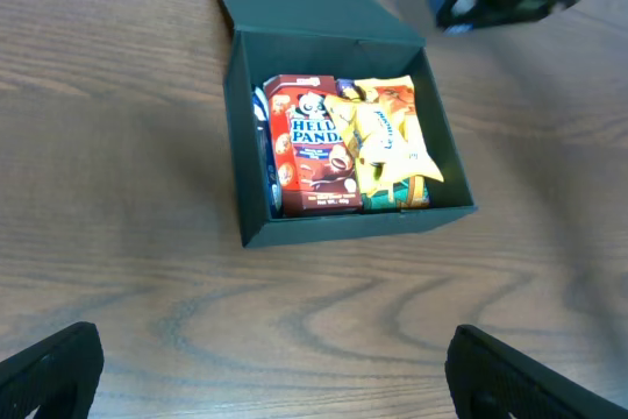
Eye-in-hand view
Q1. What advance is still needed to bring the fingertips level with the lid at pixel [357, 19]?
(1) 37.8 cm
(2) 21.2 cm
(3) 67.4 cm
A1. 1

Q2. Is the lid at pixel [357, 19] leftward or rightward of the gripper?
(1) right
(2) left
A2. 1

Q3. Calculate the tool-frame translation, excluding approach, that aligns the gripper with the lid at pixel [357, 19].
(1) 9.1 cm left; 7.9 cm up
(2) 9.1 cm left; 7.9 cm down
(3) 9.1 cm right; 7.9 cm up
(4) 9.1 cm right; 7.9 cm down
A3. 3

